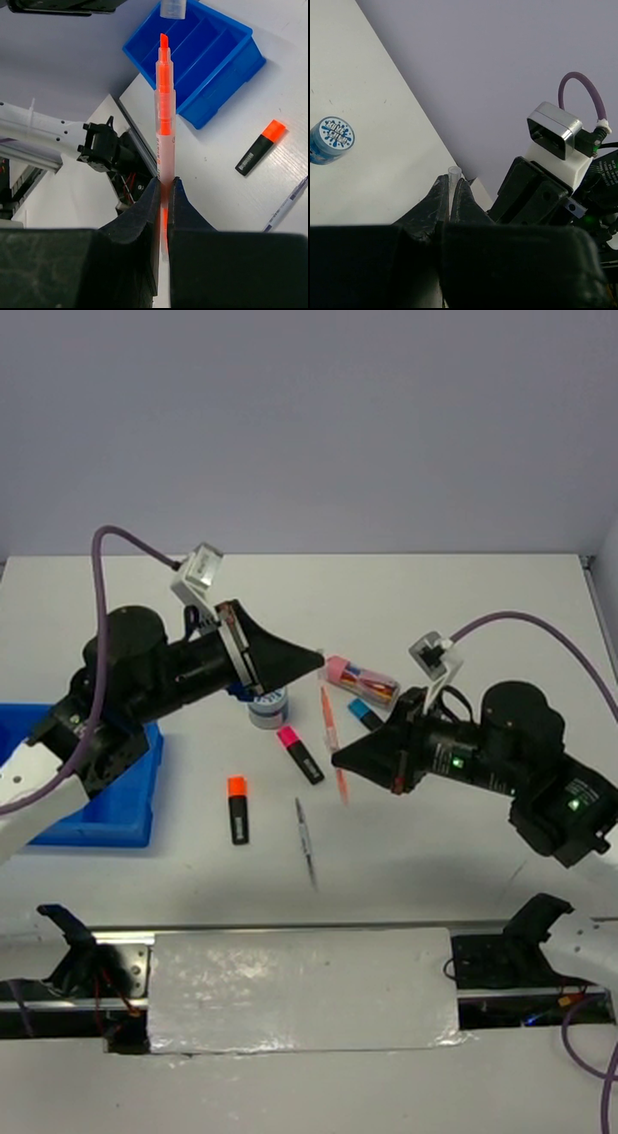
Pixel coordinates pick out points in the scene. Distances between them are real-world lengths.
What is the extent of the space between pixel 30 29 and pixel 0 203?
2365 millimetres

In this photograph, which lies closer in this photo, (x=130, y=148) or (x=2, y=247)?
(x=2, y=247)

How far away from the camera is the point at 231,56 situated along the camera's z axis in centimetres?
42.0

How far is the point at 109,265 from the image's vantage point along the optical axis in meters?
0.04

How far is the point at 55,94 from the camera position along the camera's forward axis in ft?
2.46

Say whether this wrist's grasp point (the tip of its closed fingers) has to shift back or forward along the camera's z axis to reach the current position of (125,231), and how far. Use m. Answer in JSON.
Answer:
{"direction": "back", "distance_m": 0.074}

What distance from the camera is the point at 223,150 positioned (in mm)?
463

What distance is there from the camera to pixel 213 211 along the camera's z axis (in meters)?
0.44

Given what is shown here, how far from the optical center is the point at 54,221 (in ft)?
2.53

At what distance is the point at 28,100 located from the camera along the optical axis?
73.3cm

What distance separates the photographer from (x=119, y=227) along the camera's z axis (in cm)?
7.9

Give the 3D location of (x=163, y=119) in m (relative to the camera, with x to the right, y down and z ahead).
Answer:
(0.005, -0.017, 0.123)

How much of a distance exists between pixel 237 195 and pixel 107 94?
55.2 centimetres

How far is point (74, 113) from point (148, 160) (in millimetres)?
353

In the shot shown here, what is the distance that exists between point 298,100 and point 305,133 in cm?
6.2

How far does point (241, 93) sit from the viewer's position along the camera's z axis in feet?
1.57

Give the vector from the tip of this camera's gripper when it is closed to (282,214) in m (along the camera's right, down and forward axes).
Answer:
(0.181, 0.072, 0.206)

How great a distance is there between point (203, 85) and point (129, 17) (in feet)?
1.27

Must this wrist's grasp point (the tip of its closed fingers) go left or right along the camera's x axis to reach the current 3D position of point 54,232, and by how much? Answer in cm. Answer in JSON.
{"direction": "left", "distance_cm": 2.1}

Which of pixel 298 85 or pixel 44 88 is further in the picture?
pixel 44 88

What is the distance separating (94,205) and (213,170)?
1.150 feet

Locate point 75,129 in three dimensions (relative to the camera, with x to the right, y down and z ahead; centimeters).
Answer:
(-14.8, -4.6, 49.6)

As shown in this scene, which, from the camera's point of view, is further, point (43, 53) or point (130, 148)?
point (43, 53)

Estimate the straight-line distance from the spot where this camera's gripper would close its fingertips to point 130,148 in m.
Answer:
0.49

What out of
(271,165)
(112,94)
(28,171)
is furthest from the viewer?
(28,171)

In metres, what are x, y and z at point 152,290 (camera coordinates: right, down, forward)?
(0.000, 0.043, 0.080)

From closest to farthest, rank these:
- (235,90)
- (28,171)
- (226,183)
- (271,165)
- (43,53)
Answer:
(271,165), (226,183), (235,90), (43,53), (28,171)
